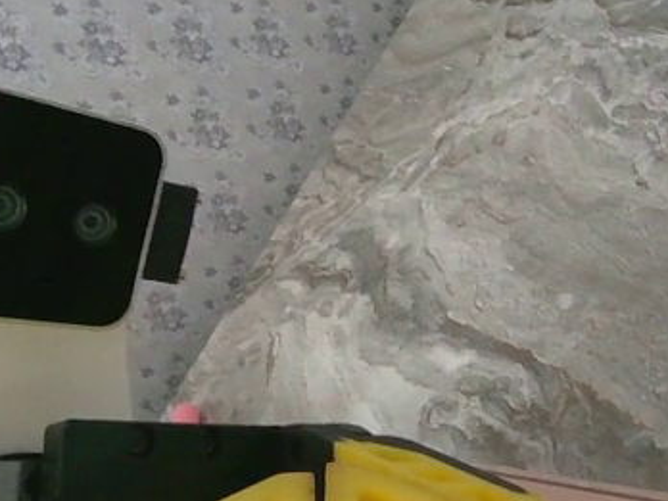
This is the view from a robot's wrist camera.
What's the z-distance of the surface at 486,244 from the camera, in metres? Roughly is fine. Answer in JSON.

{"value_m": 0.50}

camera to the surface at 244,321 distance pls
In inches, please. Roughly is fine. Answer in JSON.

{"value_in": 27}

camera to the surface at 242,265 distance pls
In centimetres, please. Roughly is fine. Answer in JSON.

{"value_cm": 76}

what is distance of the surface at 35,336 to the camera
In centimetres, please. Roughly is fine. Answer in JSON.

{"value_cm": 12}

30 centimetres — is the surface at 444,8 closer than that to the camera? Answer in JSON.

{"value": false}

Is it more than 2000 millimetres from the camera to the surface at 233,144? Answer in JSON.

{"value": false}

